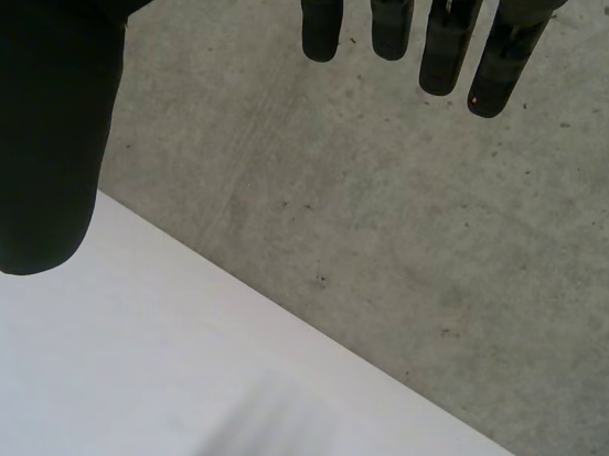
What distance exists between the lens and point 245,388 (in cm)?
47.8

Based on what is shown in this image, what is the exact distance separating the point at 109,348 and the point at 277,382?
19.2 cm

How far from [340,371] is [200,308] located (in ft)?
0.70

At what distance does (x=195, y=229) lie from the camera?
2.486 feet

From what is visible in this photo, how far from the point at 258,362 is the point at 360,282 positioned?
0.733 feet

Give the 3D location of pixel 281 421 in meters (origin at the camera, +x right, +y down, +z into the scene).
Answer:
(-0.024, 0.201, 0.458)

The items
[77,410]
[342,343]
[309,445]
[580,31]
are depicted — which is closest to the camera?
[77,410]

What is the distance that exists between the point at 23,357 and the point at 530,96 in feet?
2.17

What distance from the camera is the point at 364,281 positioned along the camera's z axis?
2.248 feet

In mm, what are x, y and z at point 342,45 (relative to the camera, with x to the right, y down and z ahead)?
(58, -278, 652)

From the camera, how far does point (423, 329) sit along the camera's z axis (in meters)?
0.67

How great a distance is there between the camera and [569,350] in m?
0.61

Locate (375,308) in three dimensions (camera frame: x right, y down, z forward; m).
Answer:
(0.111, 0.127, 0.686)

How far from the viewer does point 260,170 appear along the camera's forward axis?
71.3 centimetres

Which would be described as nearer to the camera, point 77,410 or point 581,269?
point 77,410

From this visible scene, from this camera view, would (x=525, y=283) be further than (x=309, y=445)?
Yes

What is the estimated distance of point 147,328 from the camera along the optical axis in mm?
488

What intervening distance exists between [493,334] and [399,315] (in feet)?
0.45

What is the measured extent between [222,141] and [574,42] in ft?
1.75

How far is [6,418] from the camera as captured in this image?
0.32 meters

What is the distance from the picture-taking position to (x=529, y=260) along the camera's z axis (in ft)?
2.02

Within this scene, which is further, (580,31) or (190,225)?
(190,225)

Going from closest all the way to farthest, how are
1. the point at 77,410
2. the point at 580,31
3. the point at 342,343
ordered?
the point at 77,410 → the point at 580,31 → the point at 342,343
